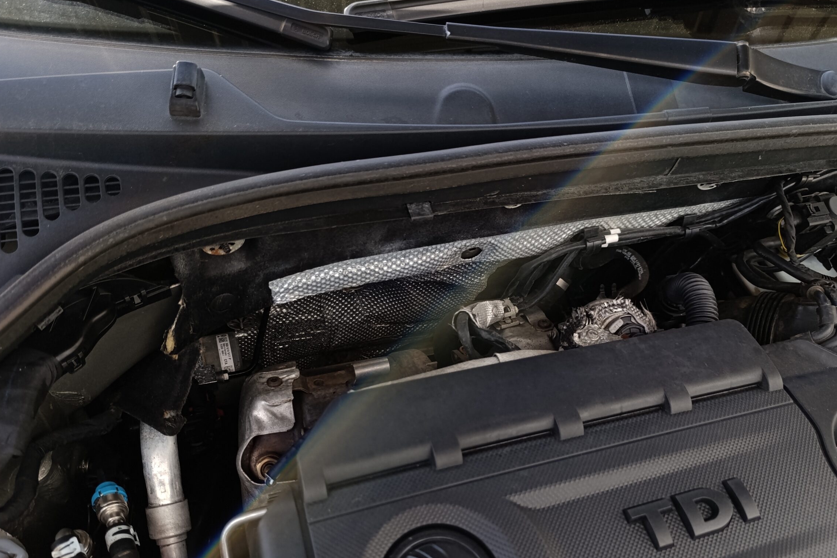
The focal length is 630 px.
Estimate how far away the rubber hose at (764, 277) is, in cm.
66.0
